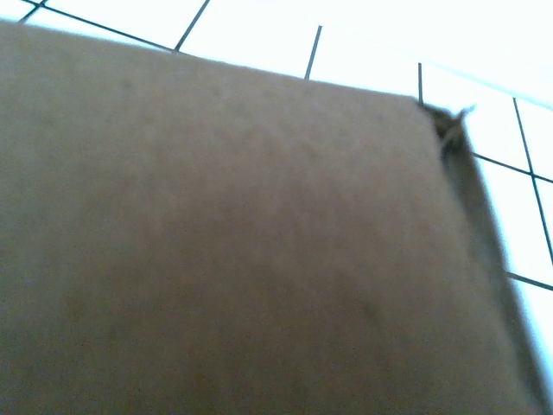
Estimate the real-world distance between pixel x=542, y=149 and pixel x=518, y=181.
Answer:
2.3 inches
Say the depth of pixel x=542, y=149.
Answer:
11.7 inches
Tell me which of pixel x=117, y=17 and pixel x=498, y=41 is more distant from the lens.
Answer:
pixel x=498, y=41
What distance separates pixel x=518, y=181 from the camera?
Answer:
10.6 inches
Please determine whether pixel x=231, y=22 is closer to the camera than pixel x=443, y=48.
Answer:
yes
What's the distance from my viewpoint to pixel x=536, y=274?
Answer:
8.9 inches
